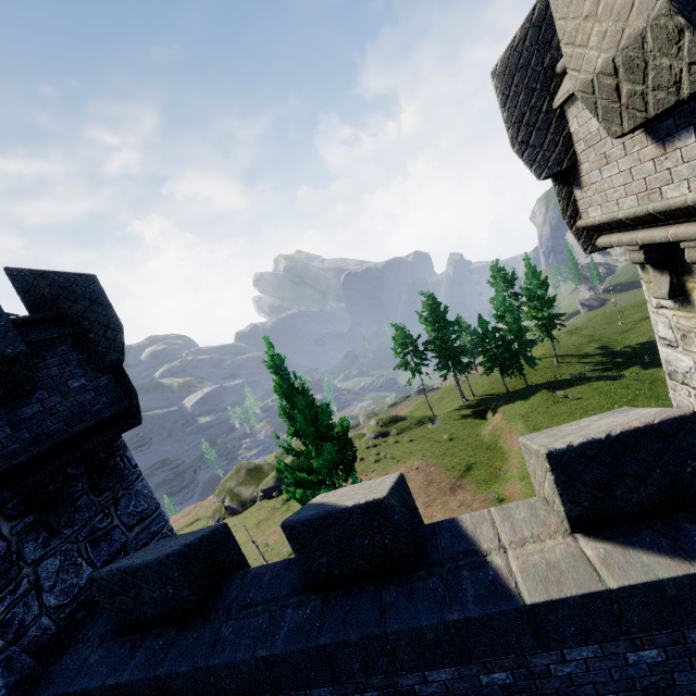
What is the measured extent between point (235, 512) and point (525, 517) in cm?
4848

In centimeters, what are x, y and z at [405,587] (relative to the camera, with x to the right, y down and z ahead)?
(62, 260, 378)

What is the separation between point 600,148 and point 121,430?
359 inches

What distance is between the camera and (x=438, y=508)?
24.7 m

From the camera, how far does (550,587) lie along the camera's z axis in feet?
10.5

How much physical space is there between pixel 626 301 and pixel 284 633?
9155 centimetres

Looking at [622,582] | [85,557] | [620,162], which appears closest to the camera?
[622,582]

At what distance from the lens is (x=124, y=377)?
7.24 m

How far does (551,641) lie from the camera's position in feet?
10.4

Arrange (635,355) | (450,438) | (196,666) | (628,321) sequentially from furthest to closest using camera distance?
(628,321) → (635,355) → (450,438) → (196,666)

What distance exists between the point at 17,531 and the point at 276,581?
406cm

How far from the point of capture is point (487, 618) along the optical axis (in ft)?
10.6

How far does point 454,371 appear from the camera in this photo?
39.5m

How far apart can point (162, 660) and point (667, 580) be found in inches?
210

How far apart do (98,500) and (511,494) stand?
23.5 metres

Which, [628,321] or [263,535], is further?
[628,321]

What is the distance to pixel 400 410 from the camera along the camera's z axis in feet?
247

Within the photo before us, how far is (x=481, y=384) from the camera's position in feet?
146

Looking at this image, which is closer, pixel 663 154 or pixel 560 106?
pixel 663 154

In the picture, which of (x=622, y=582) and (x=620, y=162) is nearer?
(x=622, y=582)

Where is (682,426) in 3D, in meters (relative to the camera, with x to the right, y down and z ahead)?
(3.08, 0.73, 3.21)

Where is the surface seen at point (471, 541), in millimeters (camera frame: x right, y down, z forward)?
(1423, 2225, 4012)

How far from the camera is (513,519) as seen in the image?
160 inches
